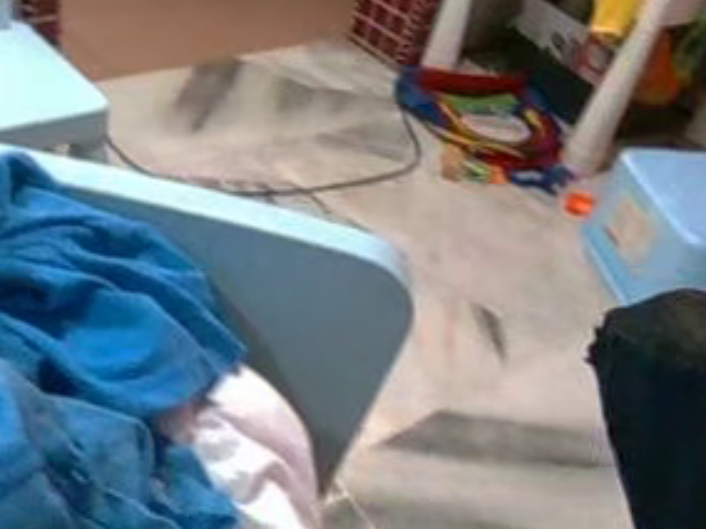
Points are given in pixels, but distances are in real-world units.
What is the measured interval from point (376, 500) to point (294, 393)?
2.420 ft

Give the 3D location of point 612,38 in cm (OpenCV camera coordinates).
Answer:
(43.8, -38.6, 184.1)

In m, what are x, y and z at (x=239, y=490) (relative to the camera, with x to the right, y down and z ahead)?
(-0.044, 0.087, 0.385)

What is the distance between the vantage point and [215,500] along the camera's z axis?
365mm

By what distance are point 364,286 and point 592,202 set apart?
1415 millimetres

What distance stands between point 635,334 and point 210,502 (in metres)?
0.289

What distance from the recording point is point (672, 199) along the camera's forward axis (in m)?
1.602

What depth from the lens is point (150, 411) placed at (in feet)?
1.205

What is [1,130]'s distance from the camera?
115.0 centimetres

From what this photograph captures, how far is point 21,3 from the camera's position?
4.647 ft

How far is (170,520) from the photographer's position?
33.7 cm

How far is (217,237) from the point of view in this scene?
0.498 metres

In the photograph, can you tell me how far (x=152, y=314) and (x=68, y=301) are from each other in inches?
1.35

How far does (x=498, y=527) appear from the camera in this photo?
4.149 ft

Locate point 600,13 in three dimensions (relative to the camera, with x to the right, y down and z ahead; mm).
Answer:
(413, -425, 1823)

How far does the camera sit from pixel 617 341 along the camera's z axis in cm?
10.3
